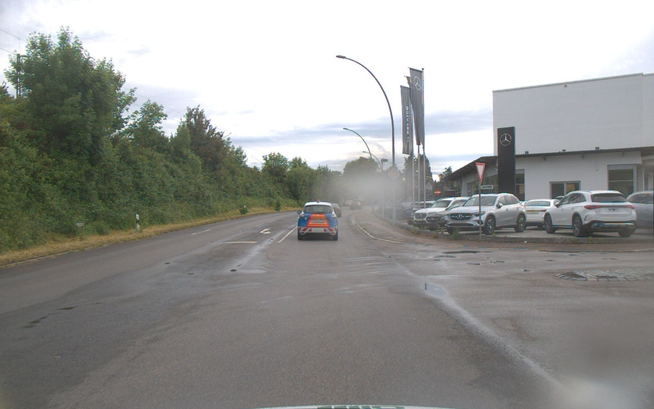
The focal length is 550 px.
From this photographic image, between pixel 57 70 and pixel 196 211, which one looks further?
pixel 196 211

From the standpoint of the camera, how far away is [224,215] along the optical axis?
1952 inches

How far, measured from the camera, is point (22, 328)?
6940 millimetres

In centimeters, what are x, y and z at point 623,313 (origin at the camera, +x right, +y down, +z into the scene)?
(412, 151, 777)

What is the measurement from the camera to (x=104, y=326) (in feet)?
22.7

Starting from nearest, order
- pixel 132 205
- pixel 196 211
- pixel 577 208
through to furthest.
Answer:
1. pixel 577 208
2. pixel 132 205
3. pixel 196 211

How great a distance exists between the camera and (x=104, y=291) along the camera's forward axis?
9887mm

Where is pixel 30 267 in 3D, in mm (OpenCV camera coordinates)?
(-8163, 1710, 14870)

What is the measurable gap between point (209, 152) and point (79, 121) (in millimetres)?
27525

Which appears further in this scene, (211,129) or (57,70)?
(211,129)

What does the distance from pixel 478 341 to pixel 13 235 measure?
60.9 ft

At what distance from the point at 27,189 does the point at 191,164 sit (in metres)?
25.4

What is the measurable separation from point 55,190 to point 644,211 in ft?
79.5

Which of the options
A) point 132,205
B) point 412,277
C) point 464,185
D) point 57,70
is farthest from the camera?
point 464,185

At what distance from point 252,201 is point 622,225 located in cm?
5233

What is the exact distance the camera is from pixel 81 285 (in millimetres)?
10914

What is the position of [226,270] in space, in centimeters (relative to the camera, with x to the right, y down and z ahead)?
(-248, 155, 1285)

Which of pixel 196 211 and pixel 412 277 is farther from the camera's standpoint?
pixel 196 211

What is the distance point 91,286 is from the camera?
1055cm

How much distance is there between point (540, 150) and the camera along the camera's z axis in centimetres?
4816

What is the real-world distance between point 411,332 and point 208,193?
143 ft

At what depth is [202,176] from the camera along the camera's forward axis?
5185cm

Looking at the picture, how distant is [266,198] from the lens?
7760cm
